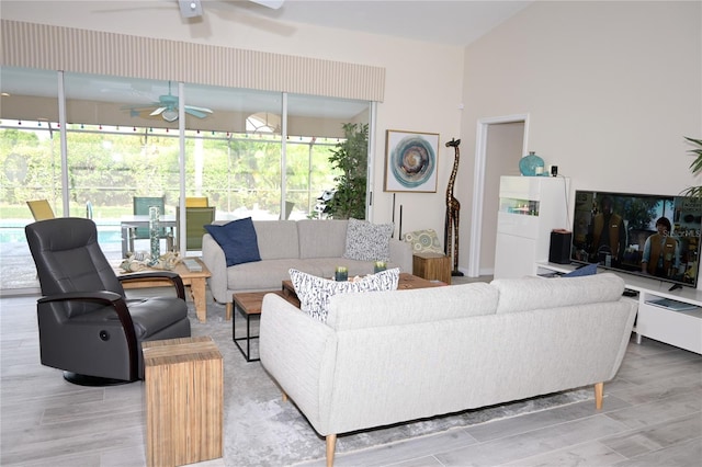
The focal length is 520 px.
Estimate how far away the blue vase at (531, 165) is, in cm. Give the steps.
Edge pixels: (518, 164), (544, 164)
Physical size ≈ 29.5 cm
Apparent size = 544 - 518 = 26 px
Distance from the camera = focal length · physical size / apparent size = 520 · 29.5 / 26 = 590.0 cm
